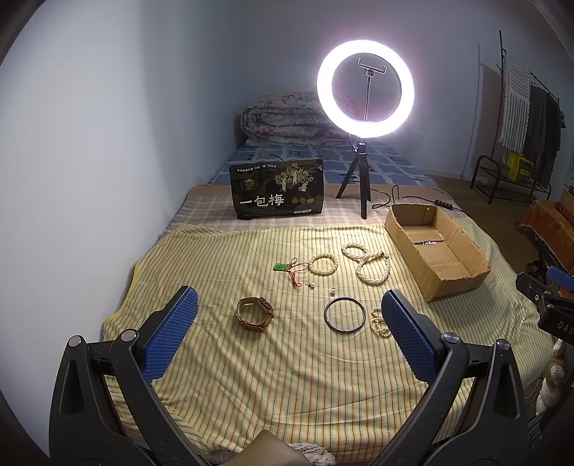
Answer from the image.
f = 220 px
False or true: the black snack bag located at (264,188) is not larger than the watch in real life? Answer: false
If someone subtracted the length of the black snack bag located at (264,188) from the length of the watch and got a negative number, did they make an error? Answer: no
